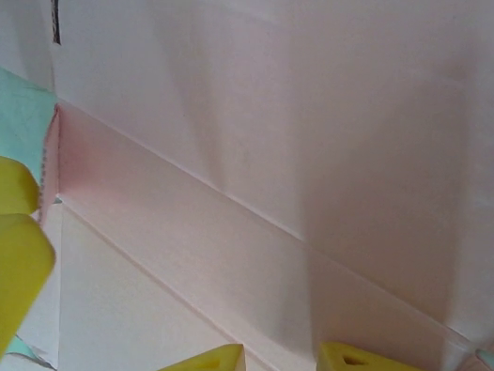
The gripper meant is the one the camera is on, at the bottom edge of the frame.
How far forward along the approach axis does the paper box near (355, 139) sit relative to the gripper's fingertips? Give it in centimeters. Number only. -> 0.8
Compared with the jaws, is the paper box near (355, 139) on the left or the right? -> right
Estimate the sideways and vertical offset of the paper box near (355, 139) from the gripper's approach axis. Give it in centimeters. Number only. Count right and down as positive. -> [1.5, -5.5]
